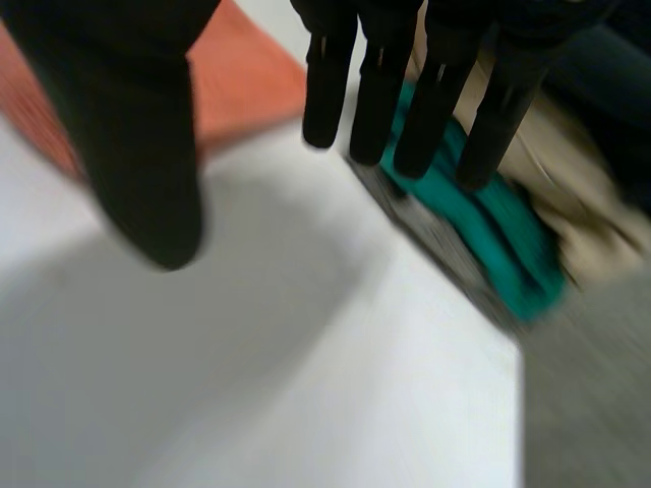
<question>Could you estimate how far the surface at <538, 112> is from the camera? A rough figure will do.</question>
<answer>9 in.</answer>
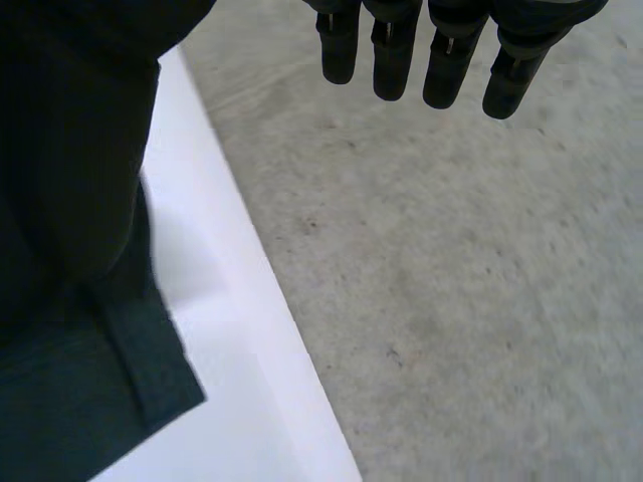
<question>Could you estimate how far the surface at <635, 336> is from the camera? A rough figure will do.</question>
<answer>19 in.</answer>
